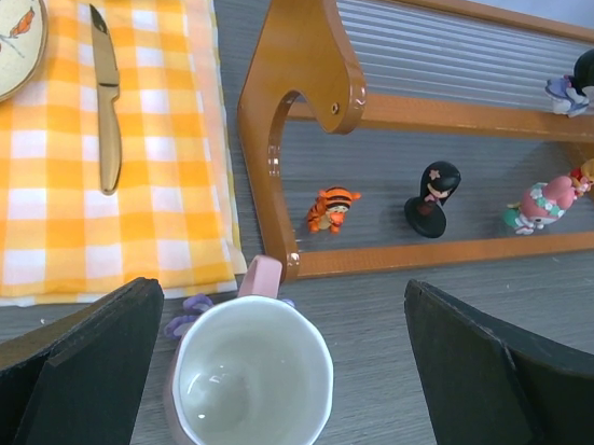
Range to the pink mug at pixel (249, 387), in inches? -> 11.8 in.
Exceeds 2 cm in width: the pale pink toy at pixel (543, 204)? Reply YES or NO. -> YES.
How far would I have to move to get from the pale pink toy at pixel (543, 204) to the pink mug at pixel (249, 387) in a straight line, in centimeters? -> 32.9 cm.
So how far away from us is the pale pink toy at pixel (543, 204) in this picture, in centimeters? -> 41.0 cm.
